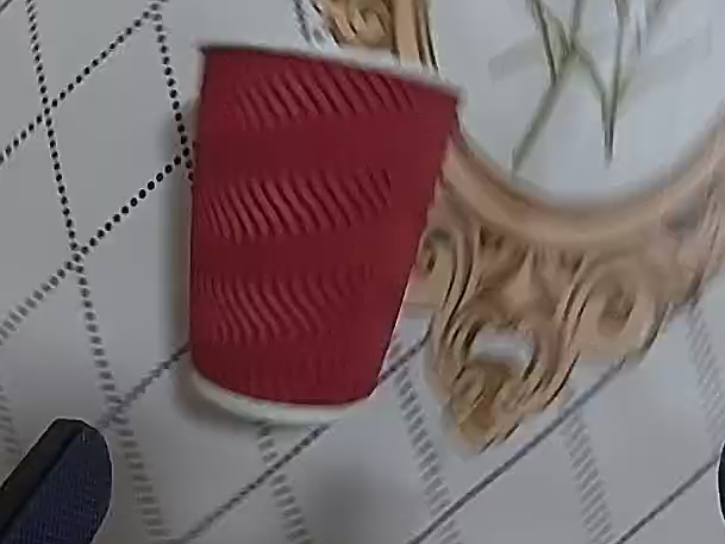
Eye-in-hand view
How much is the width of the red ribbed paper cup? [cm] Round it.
7 centimetres

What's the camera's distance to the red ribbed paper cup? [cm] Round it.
20 centimetres

